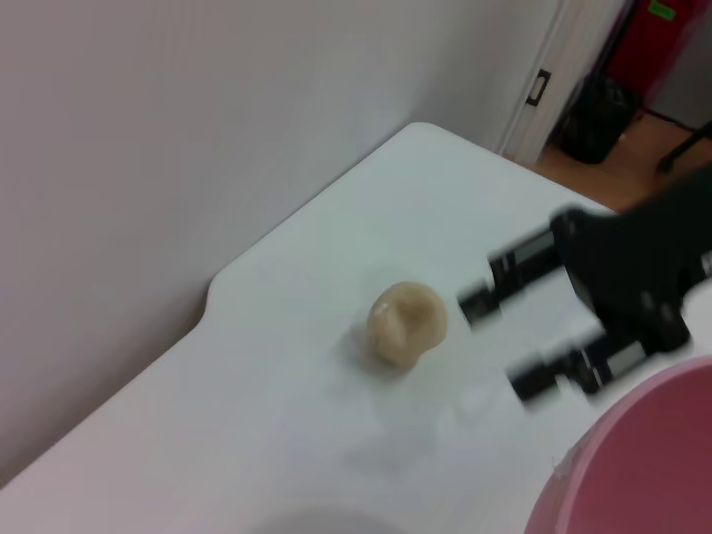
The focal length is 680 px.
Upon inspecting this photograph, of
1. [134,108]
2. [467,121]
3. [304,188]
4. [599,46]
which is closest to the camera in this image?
[134,108]

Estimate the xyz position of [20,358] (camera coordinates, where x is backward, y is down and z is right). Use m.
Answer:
(-0.373, 0.049, -0.178)

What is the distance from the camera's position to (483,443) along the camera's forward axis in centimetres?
46.6

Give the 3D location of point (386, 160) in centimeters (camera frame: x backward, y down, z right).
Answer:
(-71.3, -11.5, 4.0)

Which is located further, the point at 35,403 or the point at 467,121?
the point at 467,121

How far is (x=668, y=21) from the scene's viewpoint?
2.303m

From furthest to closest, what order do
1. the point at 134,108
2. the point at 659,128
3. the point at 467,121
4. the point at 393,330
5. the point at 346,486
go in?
the point at 659,128, the point at 467,121, the point at 393,330, the point at 346,486, the point at 134,108

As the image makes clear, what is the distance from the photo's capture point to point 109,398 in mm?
433

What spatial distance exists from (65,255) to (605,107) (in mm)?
2243

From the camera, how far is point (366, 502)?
0.414m

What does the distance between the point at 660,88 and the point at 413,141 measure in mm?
2288

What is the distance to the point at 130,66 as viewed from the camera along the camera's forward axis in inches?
13.28

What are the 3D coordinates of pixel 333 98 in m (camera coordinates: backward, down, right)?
(-0.569, -0.144, -0.013)

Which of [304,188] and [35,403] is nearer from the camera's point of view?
[35,403]

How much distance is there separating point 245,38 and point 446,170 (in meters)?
0.354

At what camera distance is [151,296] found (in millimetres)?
463

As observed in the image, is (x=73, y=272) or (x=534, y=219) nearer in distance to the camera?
(x=73, y=272)

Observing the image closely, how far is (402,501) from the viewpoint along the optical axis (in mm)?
420

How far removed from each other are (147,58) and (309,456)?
252mm

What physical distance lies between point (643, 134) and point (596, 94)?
1.716ft

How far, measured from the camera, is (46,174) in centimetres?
32.3

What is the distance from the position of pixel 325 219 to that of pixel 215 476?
0.901 feet

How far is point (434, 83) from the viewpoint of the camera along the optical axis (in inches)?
31.56
